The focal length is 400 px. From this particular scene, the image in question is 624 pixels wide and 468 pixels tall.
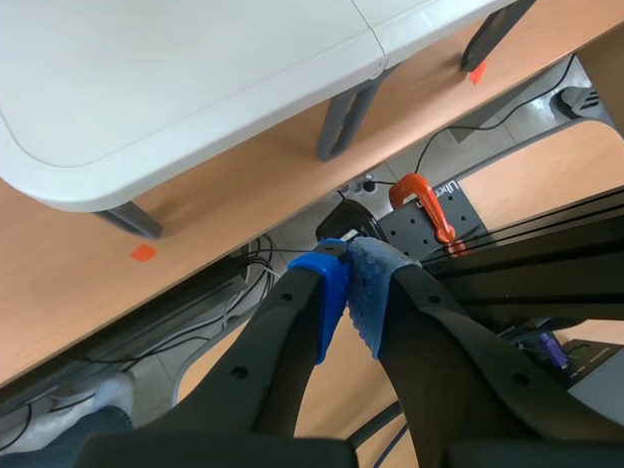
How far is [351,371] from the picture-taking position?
17.95 inches

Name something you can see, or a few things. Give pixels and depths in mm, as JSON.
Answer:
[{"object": "orange clamp", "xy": [424, 198], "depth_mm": 486}]

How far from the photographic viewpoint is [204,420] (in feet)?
0.193

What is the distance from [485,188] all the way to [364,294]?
466 mm

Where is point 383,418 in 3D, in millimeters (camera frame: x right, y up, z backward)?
(80, -207, -436)

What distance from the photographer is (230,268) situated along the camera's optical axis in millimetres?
663

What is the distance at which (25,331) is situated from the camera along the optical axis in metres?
0.435

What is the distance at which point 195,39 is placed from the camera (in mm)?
279

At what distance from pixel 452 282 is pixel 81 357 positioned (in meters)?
0.517

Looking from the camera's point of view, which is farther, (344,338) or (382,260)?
(344,338)

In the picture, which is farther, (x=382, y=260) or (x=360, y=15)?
(x=360, y=15)

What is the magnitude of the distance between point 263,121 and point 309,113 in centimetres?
25.4

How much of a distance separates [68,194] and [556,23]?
27.64 inches

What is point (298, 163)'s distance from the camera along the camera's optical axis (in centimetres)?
51.1

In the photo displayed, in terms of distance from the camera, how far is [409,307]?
0.091 metres

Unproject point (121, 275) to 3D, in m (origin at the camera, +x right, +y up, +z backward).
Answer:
(-0.223, -0.049, -0.459)

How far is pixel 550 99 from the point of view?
137.9cm
